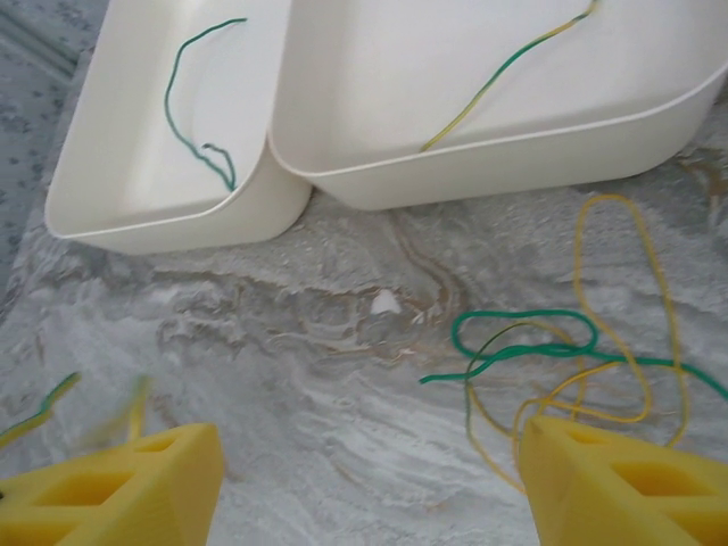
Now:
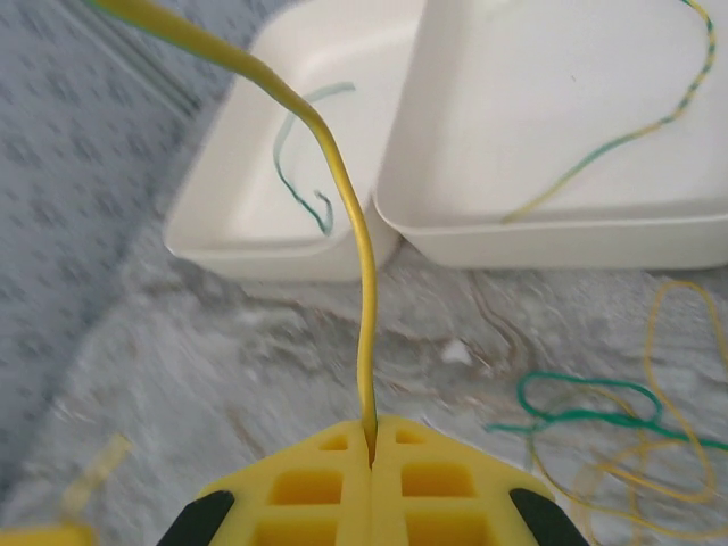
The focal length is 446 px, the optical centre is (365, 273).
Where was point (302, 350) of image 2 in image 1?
[223, 323]
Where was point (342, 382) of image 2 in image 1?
[270, 352]
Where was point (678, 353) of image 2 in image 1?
[610, 270]
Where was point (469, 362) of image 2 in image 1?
[399, 311]
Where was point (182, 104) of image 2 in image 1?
[58, 63]
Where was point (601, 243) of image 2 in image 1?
[520, 162]
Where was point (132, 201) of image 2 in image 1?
[17, 183]
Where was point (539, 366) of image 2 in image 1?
[472, 305]
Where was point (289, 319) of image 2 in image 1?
[206, 291]
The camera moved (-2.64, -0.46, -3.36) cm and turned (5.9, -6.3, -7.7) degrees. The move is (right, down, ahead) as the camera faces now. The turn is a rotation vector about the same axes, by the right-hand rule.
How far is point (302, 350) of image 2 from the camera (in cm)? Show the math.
Match in image 1: (223, 323)
Lens distortion: small
Without the rotation = (223, 323) rotated by (-5.9, 6.3, 7.7) degrees = (265, 352)
Shift in x = 265 - 302 = -37 px
Pixels from centre = 265 - 365 = -100 px
Depth = (focal length × move right - pixels from centre × move ahead) / shift = (446 × (-2.64) - (-100) × (-3.36)) / (-37) = (-1177.44 - 336) / (-37) = -1513.44 / (-37) = 40.9 cm
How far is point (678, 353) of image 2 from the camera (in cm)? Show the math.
Match in image 1: (610, 270)
Lens distortion: small
Without the rotation = (610, 270) rotated by (-5.9, 6.3, 7.7) degrees = (675, 356)
Shift in x = 675 - 678 = -3 px, too small to triangulate
Depth by eye ≈ 26.1 cm
